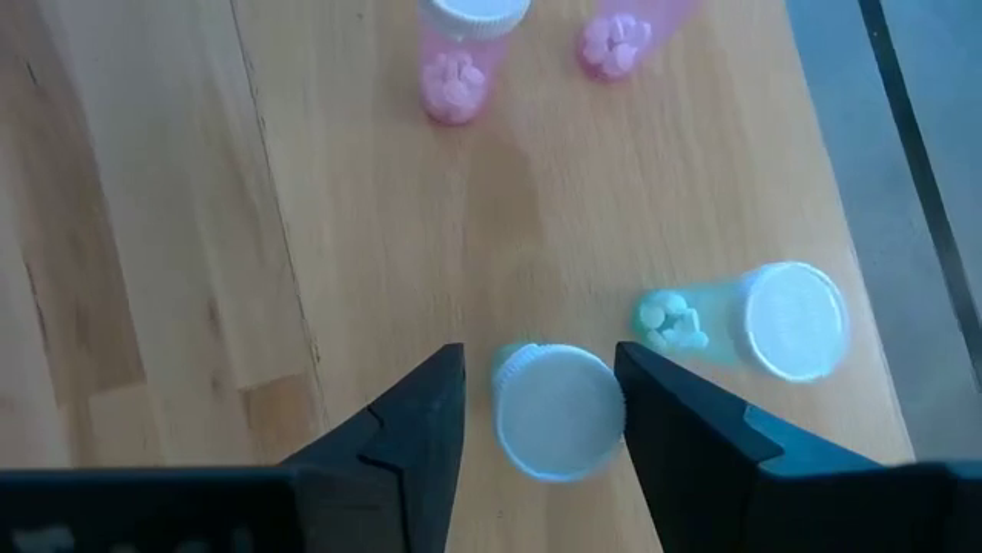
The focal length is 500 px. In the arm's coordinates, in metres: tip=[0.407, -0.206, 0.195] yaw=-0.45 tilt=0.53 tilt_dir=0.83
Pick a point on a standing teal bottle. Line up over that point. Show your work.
Standing teal bottle: at (557, 413)
Where the gripper would land: (548, 362)
Gap right in the picture ≈ -0.002 m
Gap up in the picture ≈ -0.010 m
Picture right, in the arm's axes = (cos(yaw), sin(yaw)) = (cos(-0.45), sin(-0.45)) = (0.900, -0.435)
Picture up, in the arm's axes = (-sin(yaw), cos(yaw)) = (0.435, 0.900)
Move = gap right · picture right + gap up · picture up = -0.002 · (0.900, -0.435) + (-0.010) · (0.435, 0.900) = (-0.006, -0.008) m
New position = tip + move = (0.407, -0.206) + (-0.006, -0.008) = (0.401, -0.214) m
Distance to move = √((-0.006)² + (-0.008)²) = 0.010 m
Already lined up (within 0.02 m)? 0.010 < 0.02, so yes
